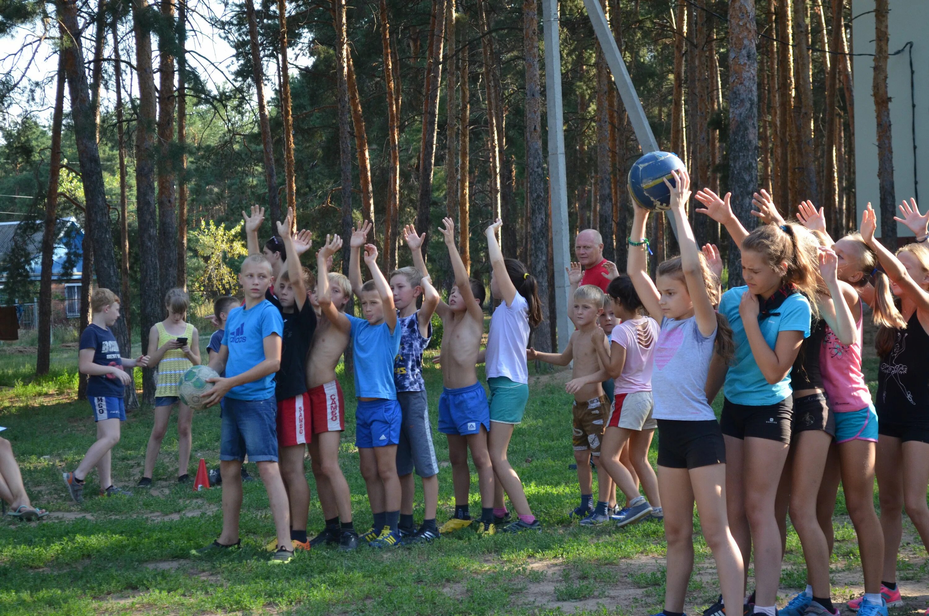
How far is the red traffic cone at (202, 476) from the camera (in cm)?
833.6
